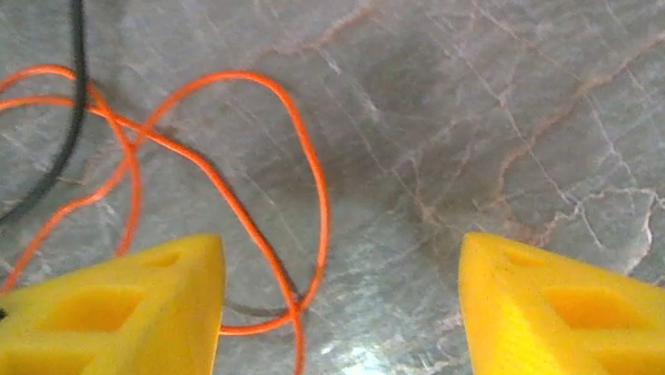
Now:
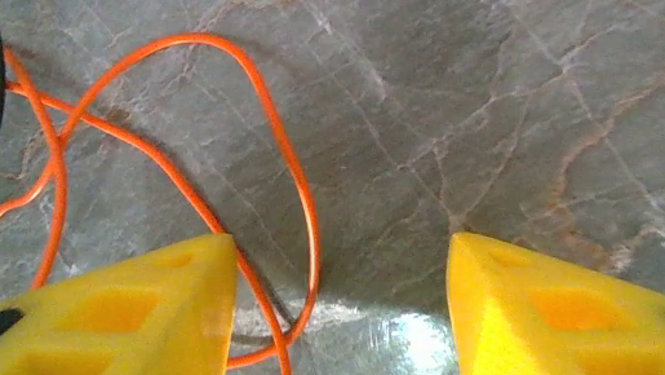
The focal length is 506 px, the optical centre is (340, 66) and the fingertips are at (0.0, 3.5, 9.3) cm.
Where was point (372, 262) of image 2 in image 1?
[365, 245]
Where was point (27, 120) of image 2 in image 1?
[93, 136]
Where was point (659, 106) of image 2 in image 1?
[564, 128]
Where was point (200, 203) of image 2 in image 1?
[233, 201]
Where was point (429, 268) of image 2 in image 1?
[407, 248]
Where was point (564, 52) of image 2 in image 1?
[501, 90]
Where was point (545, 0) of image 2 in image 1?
[488, 54]
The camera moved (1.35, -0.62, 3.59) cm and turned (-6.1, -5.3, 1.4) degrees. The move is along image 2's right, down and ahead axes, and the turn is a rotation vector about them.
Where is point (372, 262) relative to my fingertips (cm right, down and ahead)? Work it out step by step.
Match in image 1: (365, 245)
Lens distortion: small
Corrected for the turn = (365, 245) rotated by (6.1, 5.3, -1.4) degrees = (414, 186)
Disparity in y = 186 - 262 = -76 px
Pixels from centre = 186 - 66 = 120 px
Depth = (focal length · move down - pixels from centre · move ahead) / disparity = (506 · (-0.62) - 120 · 3.59) / (-76) = (-313.72 - 430.8) / (-76) = -744.52 / (-76) = 9.8 cm
Right of the camera = (x - centre x) · depth / focal length = (372 - 340) · 9.8 / 506 = 0.6 cm
Down from the camera = (y - centre y) · depth / focal length = (262 - 66) · 9.8 / 506 = 3.8 cm
From the fingertips = (right, down, depth) - fingertips = (0.6, 3.8, 9.8) - (0.0, 3.5, 9.3) = (0.6, 0.3, 0.5) cm
Would closing now pinch that exact spot? yes
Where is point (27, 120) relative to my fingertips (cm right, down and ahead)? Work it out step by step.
Match in image 1: (93, 136)
Lens distortion: small
Corrected for the turn = (93, 136) rotated by (6.1, 5.3, -1.4) degrees = (152, 85)
Disparity in x = 152 - 27 = 125 px
Pixels from centre = 152 - 340 = -188 px
Depth = (focal length · move right - pixels from centre · move ahead) / disparity = (506 · 1.35 - (-188) · 3.59) / 125 = (683.1 - (-674.92)) / 125 = 1358.02 / 125 = 10.9 cm
Right of the camera = (x - centre x) · depth / focal length = (27 - 340) · 10.9 / 506 = -6.7 cm
Down from the camera = (y - centre y) · depth / focal length = (120 - 66) · 10.9 / 506 = 1.2 cm
From the fingertips = (right, down, depth) - fingertips = (-6.7, 1.2, 10.9) - (0.0, 3.5, 9.3) = (-6.7, -2.3, 1.6) cm
Would closing now pinch that exact spot? no
